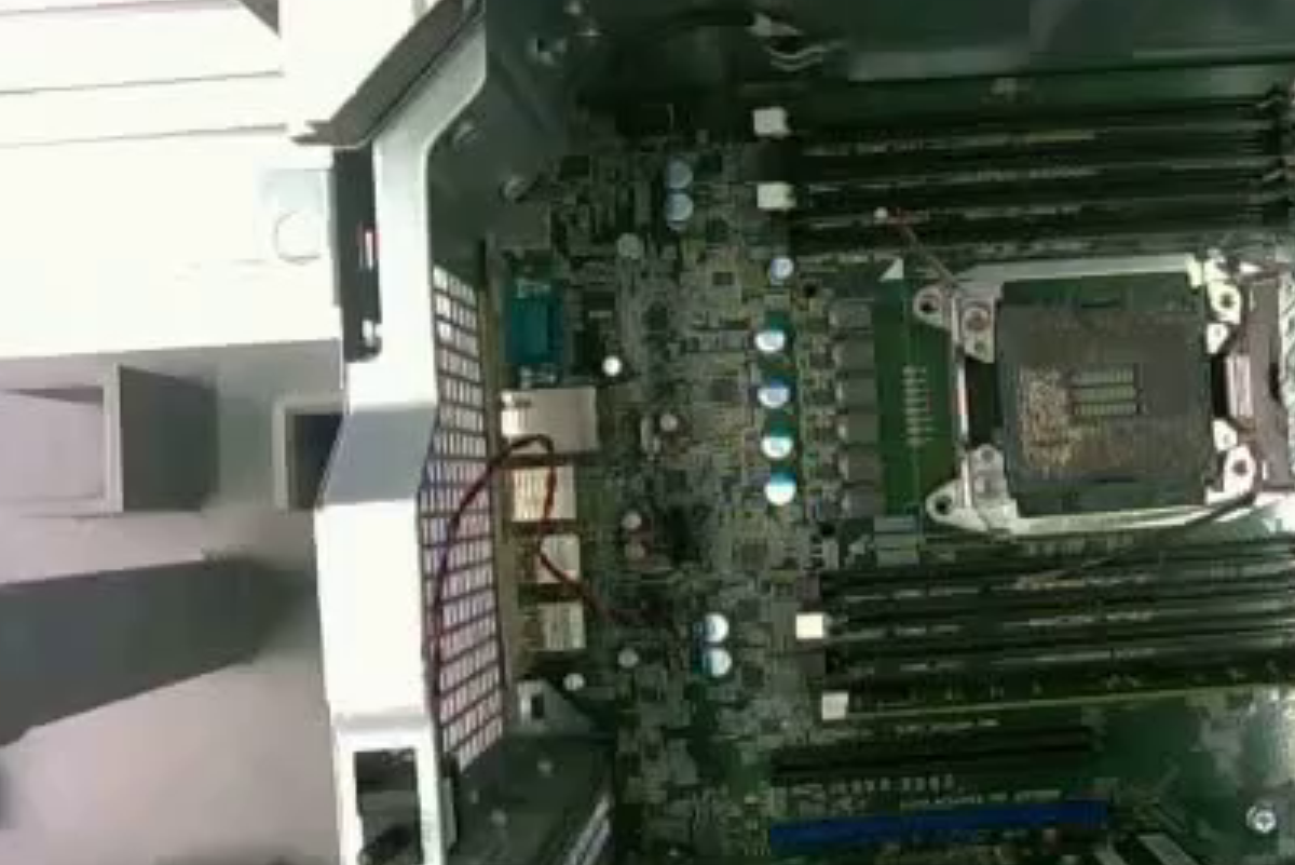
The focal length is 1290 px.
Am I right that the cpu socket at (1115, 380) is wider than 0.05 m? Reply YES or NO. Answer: YES
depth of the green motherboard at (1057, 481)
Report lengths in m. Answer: Somewhere near 0.355 m.
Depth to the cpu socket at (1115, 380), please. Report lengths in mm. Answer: Around 358 mm.
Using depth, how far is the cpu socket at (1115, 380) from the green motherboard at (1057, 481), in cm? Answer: That's roughly 3.3 cm.
